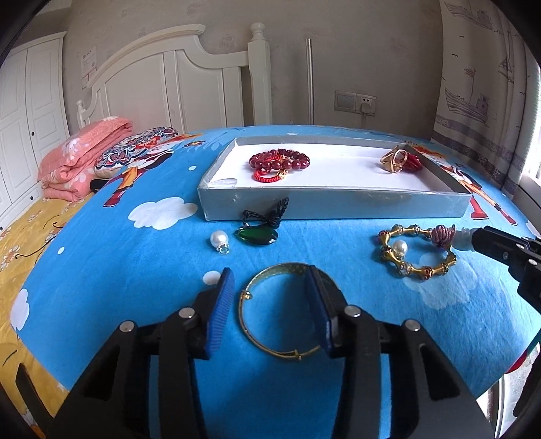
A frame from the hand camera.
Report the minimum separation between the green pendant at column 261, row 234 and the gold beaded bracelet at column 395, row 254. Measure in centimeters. 8.1 centimeters
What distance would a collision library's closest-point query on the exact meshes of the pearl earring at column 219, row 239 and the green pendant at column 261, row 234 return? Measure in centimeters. 1.0 centimeters
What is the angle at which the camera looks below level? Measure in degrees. 37 degrees
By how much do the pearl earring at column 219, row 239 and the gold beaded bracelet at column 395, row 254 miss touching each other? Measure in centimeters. 11.5 centimeters
